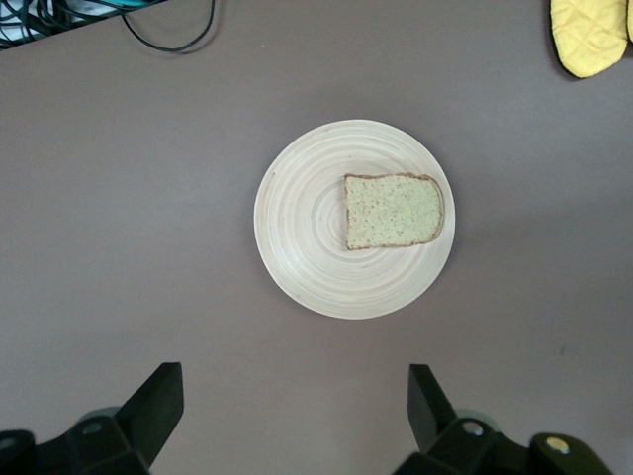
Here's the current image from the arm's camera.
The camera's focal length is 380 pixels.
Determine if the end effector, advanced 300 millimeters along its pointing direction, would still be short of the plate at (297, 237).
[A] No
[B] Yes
B

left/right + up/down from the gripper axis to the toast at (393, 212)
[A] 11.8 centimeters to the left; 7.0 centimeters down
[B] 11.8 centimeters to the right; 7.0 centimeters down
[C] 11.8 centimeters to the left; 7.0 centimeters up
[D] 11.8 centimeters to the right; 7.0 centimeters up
D

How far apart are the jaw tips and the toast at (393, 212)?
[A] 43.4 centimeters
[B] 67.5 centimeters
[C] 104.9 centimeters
A

